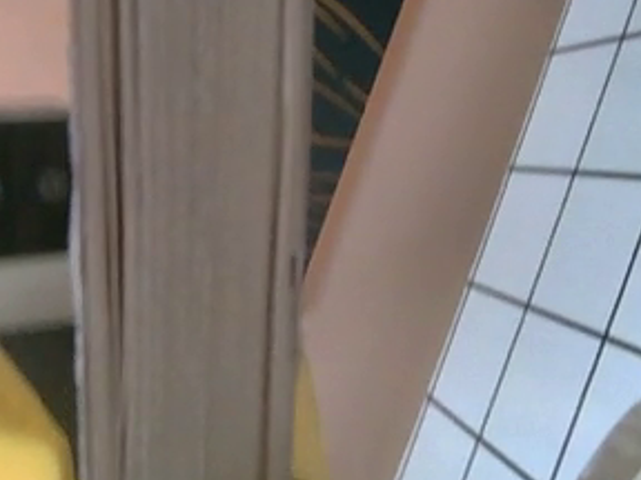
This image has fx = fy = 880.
### I'm wondering how far the spot at 555,78 is from the spot at 488,163.
(1) 101 millimetres
(2) 69 millimetres
(1) 101 millimetres

### Quick one: depth of the spot at 310,447?
(1) 206 millimetres
(2) 309 millimetres
(1) 206 millimetres

### How long would a straight line from the spot at 5,463 to the spot at 406,278 be?
(1) 219 millimetres
(2) 680 millimetres
(3) 386 millimetres
(2) 680 millimetres

### From where this photo was taken, how far away is the spot at 555,78?
(1) 1024 millimetres
(2) 726 millimetres
(3) 515 millimetres
(4) 1444 millimetres
(2) 726 millimetres

### Depth reading at the spot at 34,270?
(1) 495 millimetres
(2) 235 millimetres
(2) 235 millimetres

### I need the actual distance from the spot at 310,447 to the spot at 615,110, not the on-screen one.
(1) 134 millimetres
(2) 256 millimetres
(3) 489 millimetres
(3) 489 millimetres

### I need to know if the spot at 615,110 is closer than 890 millimetres to the camera.
(1) No
(2) Yes
(2) Yes

